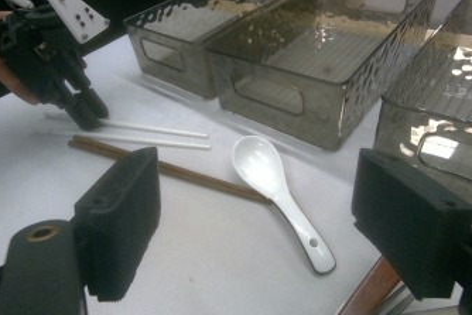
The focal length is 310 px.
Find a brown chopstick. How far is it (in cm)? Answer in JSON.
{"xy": [84, 143], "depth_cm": 35.1}
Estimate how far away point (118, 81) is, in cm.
45.5
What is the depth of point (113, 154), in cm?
33.1
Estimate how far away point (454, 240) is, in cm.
6.9
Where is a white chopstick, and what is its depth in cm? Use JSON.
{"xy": [51, 115], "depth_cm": 41.5}
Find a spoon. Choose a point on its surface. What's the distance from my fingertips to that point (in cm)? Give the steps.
Where the fingertips would meet: pixel (252, 163), depth ~ 11.2 cm
Spoon: pixel (256, 160), depth ~ 28.4 cm
Forward = object depth - fingertip depth = 28.4 - 11.2 = 17.2 cm
Right of the fingertips ~ 1.7 cm
Down from the fingertips ~ 0.7 cm
Straight-line distance = sqrt(forward**2 + right**2 + down**2) = sqrt(17.2**2 + 1.7**2 + 0.7**2) = 17.3 cm
